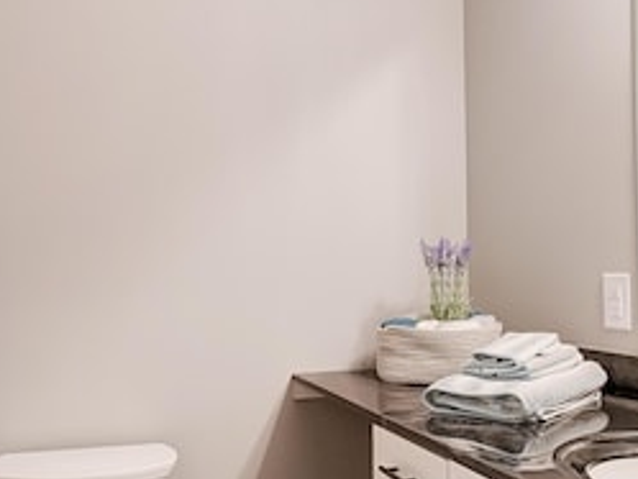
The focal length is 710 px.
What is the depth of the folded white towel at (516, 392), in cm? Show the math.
Edges: (424, 404), (605, 384)
Real size ≈ 34.5 cm
Size in the image = sqrt((605 - 424)^2 + (404 - 384)^2) = 182 px
Depth = focal length * real size / size in the image = 710 * 34.5 / 182 = 134.6 cm
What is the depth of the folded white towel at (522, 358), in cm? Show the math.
Edges: (464, 367), (581, 358)
Real size ≈ 22.9 cm
Size in the image = sqrt((581 - 464)^2 + (367 - 358)^2) = 117 px
Depth = focal length * real size / size in the image = 710 * 22.9 / 117 = 139.0 cm
